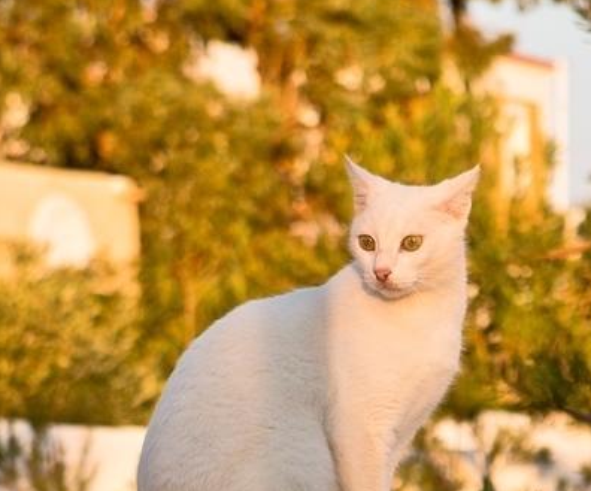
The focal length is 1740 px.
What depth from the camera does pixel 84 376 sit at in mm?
10807

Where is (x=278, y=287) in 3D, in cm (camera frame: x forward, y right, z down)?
(637, -6, 15)

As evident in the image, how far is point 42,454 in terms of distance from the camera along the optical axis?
7.10 metres

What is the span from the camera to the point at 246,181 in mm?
17720

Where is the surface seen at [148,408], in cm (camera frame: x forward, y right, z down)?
(1025, -87, 96)

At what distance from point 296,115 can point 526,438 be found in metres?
13.1

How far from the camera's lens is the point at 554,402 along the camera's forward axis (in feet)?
14.6

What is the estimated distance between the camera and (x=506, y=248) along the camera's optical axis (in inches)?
195

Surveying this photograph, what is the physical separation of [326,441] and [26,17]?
600 inches

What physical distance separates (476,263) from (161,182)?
515 inches

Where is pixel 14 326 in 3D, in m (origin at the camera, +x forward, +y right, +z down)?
(11.15, -1.80, 0.52)

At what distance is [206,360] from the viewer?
2974 mm

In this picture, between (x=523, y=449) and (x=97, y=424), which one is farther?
(x=97, y=424)

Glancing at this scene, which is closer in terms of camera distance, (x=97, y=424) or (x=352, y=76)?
(x=97, y=424)

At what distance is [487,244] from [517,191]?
0.42 meters

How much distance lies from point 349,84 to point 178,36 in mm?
1970

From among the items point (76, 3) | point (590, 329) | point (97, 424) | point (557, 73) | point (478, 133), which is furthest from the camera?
point (557, 73)

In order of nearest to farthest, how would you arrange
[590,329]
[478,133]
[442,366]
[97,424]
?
[442,366]
[590,329]
[478,133]
[97,424]

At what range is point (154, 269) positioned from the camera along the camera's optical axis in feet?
55.6

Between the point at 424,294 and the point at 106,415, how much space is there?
691 cm

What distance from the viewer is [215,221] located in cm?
1744

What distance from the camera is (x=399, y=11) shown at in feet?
61.4
